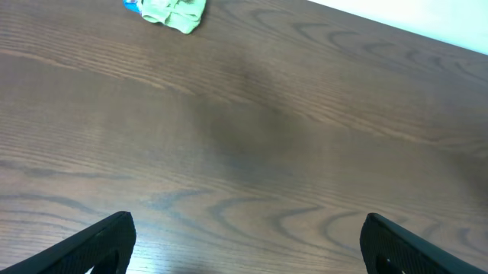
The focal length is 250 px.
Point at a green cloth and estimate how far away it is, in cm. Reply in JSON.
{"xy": [177, 12], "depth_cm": 49.0}
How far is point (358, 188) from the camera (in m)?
0.518
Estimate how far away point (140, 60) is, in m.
0.499
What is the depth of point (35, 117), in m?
0.422
